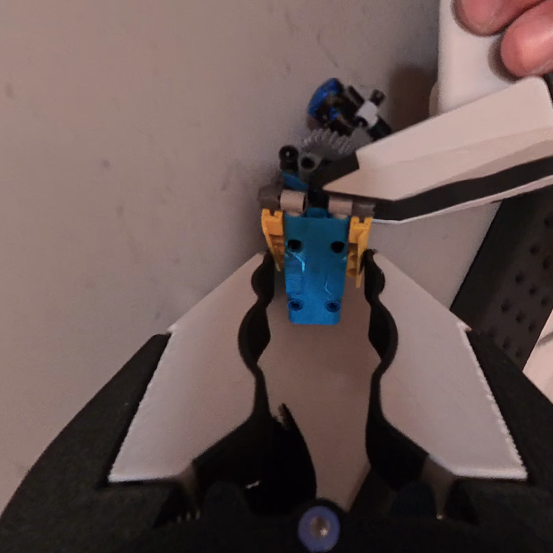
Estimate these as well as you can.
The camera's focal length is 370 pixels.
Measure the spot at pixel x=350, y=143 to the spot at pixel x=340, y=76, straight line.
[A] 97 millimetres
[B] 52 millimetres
[B]
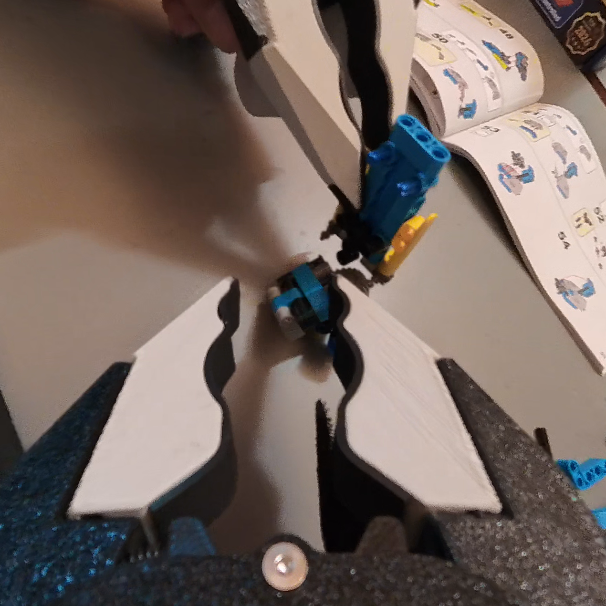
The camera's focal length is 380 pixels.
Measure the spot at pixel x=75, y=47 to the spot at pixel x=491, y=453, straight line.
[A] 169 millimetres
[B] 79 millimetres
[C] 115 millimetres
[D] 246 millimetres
[D]
